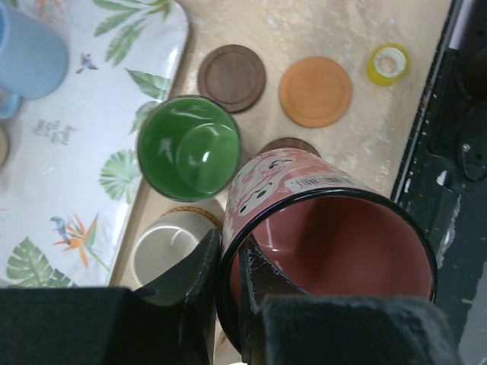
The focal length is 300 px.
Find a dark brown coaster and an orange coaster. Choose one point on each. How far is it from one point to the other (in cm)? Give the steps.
Dark brown coaster: at (232, 71), depth: about 38.3 cm
Orange coaster: at (315, 89), depth: about 37.4 cm
Difference in the image plane: about 10.9 cm
Depth difference = 38.3 - 37.4 = 0.9 cm
Distance = sqrt(difference in the image plane^2 + depth difference^2) = sqrt(10.9^2 + 0.9^2) = 10.9 cm
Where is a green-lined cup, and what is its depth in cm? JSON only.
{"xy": [188, 144], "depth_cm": 37.6}
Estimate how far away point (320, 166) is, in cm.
14.1
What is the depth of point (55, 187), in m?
0.41
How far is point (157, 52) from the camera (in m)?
0.40
